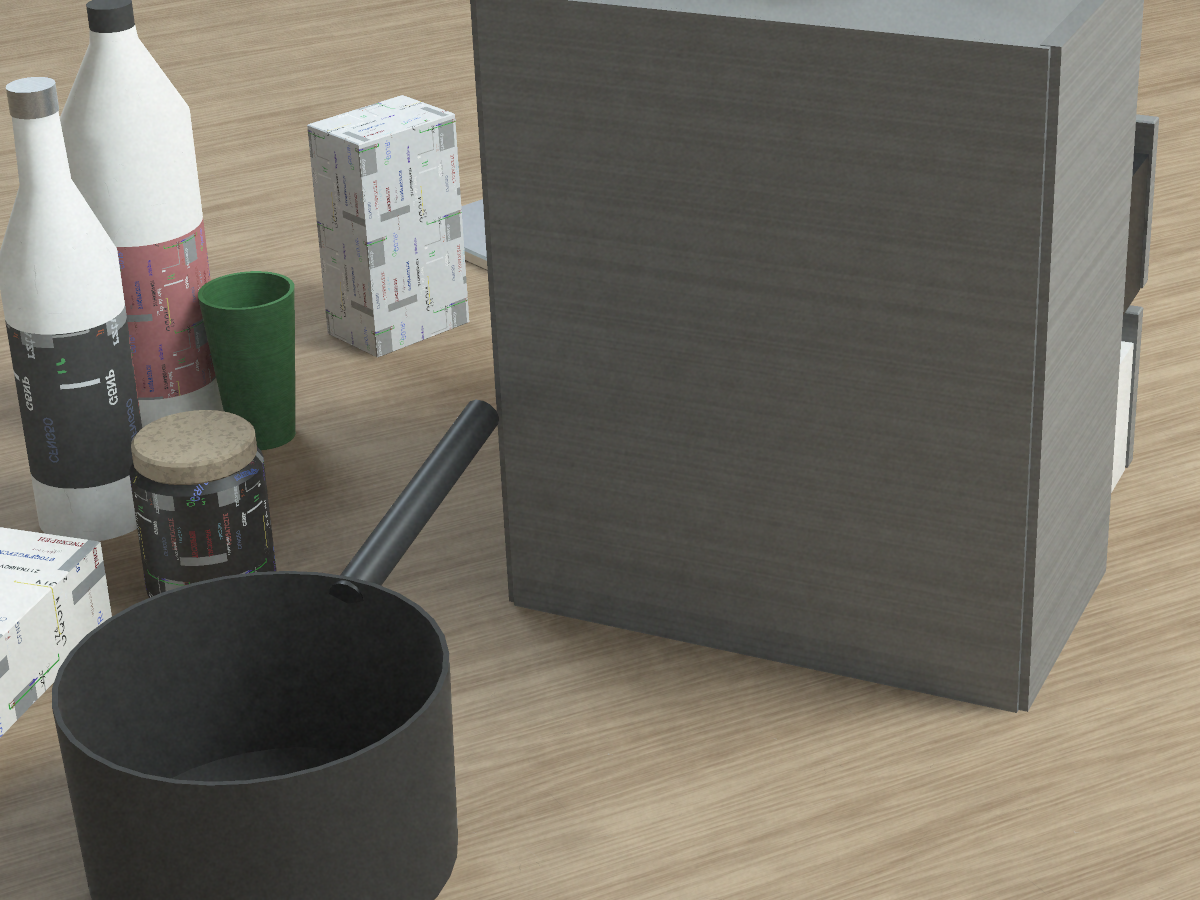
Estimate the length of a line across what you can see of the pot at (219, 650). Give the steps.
Physical size ≈ 19.5 cm
Endpoints: (71, 650), (448, 650)
Size in pixels = 448 - 71 = 377 px
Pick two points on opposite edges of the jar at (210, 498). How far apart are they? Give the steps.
Physical size ≈ 8.0 cm
Endpoints: (134, 509), (266, 490)
Size in pixels = √((266 - 134)² + (509 - 490)²) = 133 px
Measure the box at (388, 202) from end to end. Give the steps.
Physical size ≈ 18.5 cm
Endpoints: (379, 102), (403, 347)
Size in pixels = √((403 - 379)² + (347 - 102)²) = 246 px
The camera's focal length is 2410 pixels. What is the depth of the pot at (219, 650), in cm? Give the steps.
Distance = focal length × physical size / size in pixels = 2410 × 19.5 / 377 = 124.7 cm
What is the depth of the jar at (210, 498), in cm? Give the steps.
Distance = focal length × physical size / size in pixels = 2410 × 8.0 / 133 = 145.0 cm
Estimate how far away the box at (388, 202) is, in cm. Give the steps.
Distance = focal length × physical size / size in pixels = 2410 × 18.5 / 246 = 181.2 cm
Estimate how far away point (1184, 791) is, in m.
1.291
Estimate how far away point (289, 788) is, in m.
1.137
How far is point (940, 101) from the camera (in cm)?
122.3
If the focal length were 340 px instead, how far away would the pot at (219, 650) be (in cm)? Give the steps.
Distance = focal length × physical size / size in pixels = 340 × 19.5 / 377 = 17.6 cm
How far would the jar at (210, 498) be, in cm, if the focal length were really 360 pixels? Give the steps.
Distance = focal length × physical size / size in pixels = 360 × 8.0 / 133 = 21.7 cm
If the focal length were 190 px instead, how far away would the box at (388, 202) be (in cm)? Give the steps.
Distance = focal length × physical size / size in pixels = 190 × 18.5 / 246 = 14.3 cm
